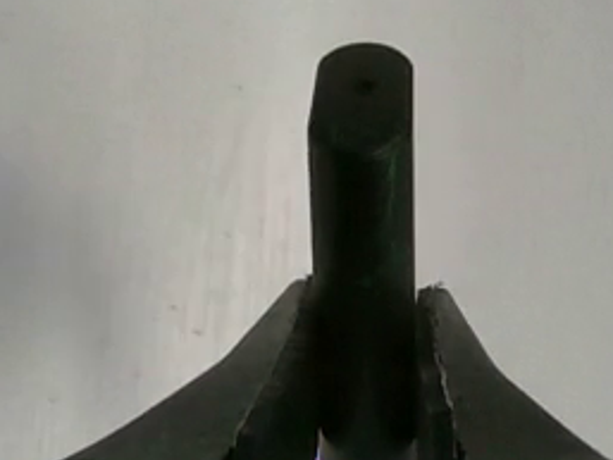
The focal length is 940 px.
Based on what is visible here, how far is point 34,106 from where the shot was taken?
0.809 feet

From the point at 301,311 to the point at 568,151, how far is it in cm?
22.6

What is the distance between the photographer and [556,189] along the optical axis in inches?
12.99

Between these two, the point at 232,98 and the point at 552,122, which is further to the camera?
the point at 552,122

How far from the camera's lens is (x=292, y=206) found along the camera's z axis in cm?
28.1

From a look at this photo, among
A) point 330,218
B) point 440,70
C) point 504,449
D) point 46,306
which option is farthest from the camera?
point 440,70

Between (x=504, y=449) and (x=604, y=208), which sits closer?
(x=504, y=449)

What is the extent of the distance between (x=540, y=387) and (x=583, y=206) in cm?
6.8

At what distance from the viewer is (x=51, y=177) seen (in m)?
0.25

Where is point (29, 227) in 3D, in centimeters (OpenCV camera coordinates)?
(-7.0, -0.1, 24.8)

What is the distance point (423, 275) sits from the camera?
304mm

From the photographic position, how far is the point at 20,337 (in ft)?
0.81

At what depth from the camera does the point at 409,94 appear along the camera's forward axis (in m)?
0.11

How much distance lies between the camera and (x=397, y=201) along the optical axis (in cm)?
11.3

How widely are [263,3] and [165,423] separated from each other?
200mm

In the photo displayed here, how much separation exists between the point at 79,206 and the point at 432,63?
122mm

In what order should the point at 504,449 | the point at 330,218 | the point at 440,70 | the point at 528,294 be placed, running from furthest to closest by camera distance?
the point at 528,294
the point at 440,70
the point at 330,218
the point at 504,449

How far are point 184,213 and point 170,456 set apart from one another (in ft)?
0.61

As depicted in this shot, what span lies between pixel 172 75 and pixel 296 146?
0.04 metres

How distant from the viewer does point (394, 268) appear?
0.12 metres

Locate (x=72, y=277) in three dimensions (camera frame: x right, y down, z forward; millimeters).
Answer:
(-60, 12, 253)

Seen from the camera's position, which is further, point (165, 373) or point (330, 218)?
point (165, 373)

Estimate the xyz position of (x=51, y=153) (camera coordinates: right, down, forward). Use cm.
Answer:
(-6.5, -2.0, 24.9)
